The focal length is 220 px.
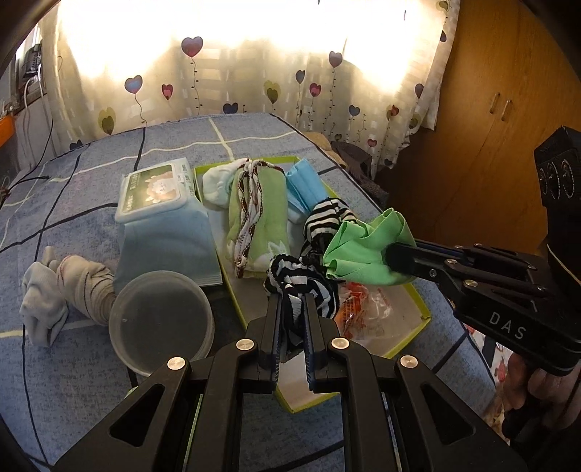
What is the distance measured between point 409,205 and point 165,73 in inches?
41.87

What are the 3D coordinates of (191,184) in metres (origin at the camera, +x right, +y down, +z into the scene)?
(-0.089, -0.054, 0.185)

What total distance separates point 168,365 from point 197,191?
199mm

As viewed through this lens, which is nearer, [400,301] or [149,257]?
[149,257]

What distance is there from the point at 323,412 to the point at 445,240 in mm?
939

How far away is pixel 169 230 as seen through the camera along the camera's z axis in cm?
15.0

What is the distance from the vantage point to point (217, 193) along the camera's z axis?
226mm

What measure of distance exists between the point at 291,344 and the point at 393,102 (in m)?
0.914

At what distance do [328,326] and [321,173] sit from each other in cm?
30.1

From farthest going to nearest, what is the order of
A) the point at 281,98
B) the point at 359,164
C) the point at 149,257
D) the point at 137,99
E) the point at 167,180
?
the point at 359,164 > the point at 281,98 > the point at 137,99 > the point at 167,180 > the point at 149,257

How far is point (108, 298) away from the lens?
0.129 meters

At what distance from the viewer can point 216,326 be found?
16.9cm

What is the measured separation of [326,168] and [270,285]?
11.05 inches

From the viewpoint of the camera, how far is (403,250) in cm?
13.3

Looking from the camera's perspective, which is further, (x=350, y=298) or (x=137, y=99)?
(x=137, y=99)

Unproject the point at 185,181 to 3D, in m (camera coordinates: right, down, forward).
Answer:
(-0.096, -0.058, 0.186)

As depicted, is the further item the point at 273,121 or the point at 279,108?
the point at 279,108

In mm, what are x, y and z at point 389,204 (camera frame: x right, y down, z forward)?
(498, -196, 1018)

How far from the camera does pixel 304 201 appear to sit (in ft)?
0.783

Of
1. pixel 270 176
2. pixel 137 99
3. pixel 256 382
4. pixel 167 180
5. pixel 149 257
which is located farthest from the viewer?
pixel 137 99

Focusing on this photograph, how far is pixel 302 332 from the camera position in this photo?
10.9 cm

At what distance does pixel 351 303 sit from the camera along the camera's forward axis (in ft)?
0.578

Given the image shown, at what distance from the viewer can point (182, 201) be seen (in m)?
0.159
